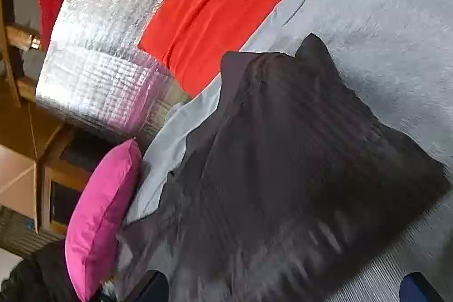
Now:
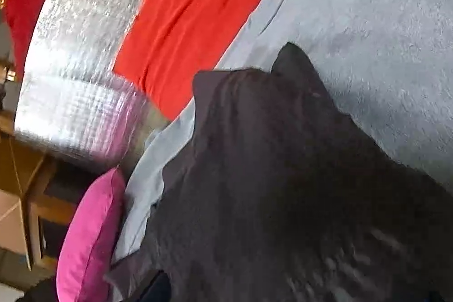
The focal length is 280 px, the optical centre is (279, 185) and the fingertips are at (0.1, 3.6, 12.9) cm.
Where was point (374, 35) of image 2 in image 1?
[383, 34]
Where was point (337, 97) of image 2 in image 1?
[348, 82]
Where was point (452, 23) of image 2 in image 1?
[447, 29]
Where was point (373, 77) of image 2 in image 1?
[377, 68]
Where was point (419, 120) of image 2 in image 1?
[409, 102]
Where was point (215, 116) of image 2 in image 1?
[246, 89]
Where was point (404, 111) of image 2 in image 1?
[398, 95]
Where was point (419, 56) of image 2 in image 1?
[416, 54]
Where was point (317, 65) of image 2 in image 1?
[333, 55]
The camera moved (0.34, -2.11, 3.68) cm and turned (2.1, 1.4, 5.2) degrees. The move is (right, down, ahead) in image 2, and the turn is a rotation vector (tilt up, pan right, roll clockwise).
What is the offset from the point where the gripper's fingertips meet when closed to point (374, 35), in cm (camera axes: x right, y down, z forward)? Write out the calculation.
Same point in image 1: (383, 34)
Lens distortion: too large to triangulate
Estimated depth ≈ 17.6 cm
Right of the camera ≈ 7.0 cm
Down from the camera ≈ -11.0 cm
Offset = (right, down, depth) − fingertips = (7.0, -11.0, 17.6) − (0.1, 3.6, 12.9) = (6.9, -14.6, 4.7) cm
If I closed now, would that point be between the fingertips? no
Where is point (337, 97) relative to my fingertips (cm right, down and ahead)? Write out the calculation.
Same point in image 1: (348, 82)
Lens distortion: small
Without the rotation = (348, 82) rotated by (-2.1, -1.4, -5.2) degrees = (331, 89)
Shift in y = 89 − 97 = -8 px, too small to triangulate
Estimated depth ≈ 19.3 cm
Right of the camera ≈ 4.2 cm
Down from the camera ≈ -6.3 cm
Offset = (right, down, depth) − fingertips = (4.2, -6.3, 19.3) − (0.1, 3.6, 12.9) = (4.1, -9.9, 6.4) cm
If I closed now, would that point be between the fingertips? no
